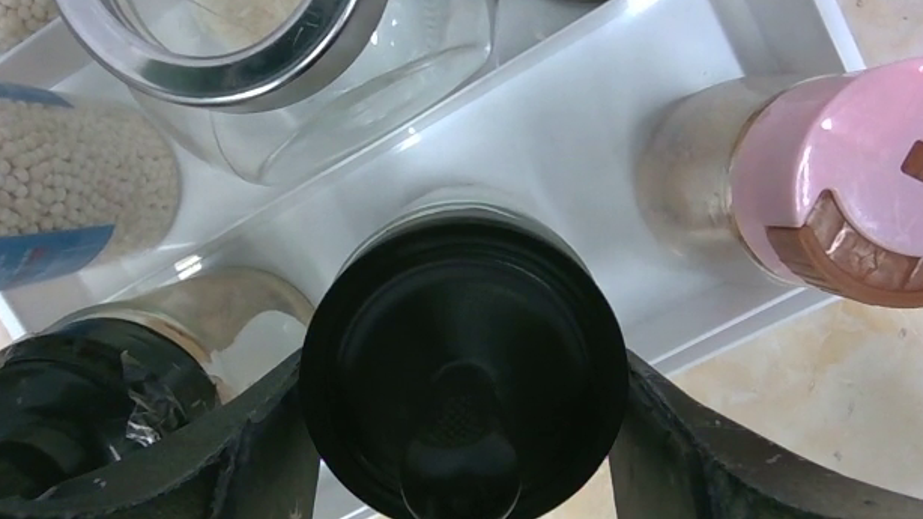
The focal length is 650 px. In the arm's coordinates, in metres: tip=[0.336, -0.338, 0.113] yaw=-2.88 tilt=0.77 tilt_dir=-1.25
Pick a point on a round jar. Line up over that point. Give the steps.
Round jar: pixel (860, 179)
Going straight down, the gripper lands at: (466, 365)
Offset right in the picture: about 0.074 m
Offset up in the picture: about 0.041 m
Picture right, in the arm's axes = (cos(yaw), sin(yaw)) = (cos(-2.88), sin(-2.88)) = (-0.966, -0.259)
Picture up, in the arm's axes = (-sin(yaw), cos(yaw)) = (0.259, -0.966)
Move = offset right * picture right + offset up * picture up = 0.074 * (-0.966, -0.259) + 0.041 * (0.259, -0.966) = (-0.061, -0.059) m
New position = tip + move = (0.336, -0.338) + (-0.061, -0.059) = (0.275, -0.397) m
Distance to move = sqrt((-0.061)^2 + (-0.059)^2) = 0.085 m
Lined up to begin with (within 0.02 m)? 0.085 >= 0.02, so no
